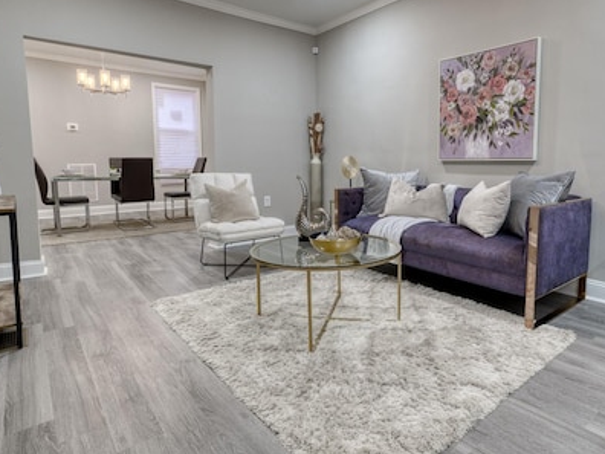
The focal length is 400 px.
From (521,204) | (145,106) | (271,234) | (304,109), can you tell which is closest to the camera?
(521,204)

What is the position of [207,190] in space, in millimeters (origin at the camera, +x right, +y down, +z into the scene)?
(-785, -331, 3631)

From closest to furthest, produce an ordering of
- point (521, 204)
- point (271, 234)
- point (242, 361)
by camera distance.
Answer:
point (242, 361) → point (521, 204) → point (271, 234)

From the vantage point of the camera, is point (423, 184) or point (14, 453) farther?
point (423, 184)

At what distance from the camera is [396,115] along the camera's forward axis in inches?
155

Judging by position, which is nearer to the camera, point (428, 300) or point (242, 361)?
point (242, 361)

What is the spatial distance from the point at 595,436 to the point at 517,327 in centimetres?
87

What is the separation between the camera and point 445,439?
54.7 inches

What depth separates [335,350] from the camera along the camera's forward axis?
2069mm

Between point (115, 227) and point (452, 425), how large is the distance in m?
5.61

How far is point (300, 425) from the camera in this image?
1.55 meters

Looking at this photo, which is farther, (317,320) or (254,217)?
(254,217)

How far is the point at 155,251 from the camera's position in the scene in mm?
4494

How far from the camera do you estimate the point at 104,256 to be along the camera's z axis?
14.4ft

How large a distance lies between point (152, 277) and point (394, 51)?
3064mm

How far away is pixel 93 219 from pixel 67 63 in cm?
247

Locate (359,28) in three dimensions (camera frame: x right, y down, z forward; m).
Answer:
(0.65, -2.22, 4.26)

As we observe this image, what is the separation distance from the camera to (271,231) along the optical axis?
3572mm

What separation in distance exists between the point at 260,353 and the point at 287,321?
38 cm

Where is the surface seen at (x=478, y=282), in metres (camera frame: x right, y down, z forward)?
(1.15, 0.36, 2.46)

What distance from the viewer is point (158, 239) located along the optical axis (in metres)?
5.13

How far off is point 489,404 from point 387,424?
435 millimetres

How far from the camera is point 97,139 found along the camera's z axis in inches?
282
